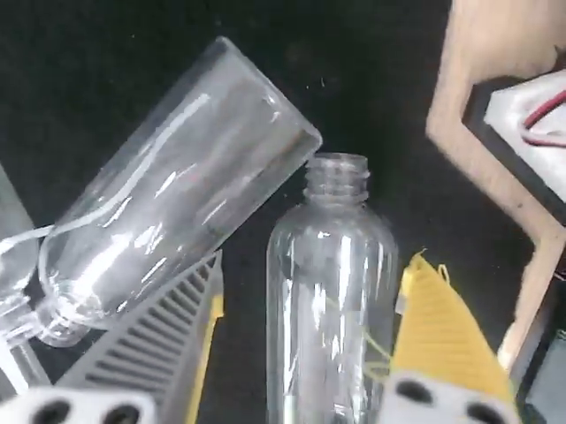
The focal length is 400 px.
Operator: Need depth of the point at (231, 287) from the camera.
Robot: ~19.0 centimeters.
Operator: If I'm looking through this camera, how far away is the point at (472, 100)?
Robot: ~15.8 centimeters.
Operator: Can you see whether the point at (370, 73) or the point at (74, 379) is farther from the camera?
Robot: The point at (370, 73).
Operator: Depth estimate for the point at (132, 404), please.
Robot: ~7.3 centimeters.
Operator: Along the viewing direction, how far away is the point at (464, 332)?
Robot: ~9.6 centimeters.
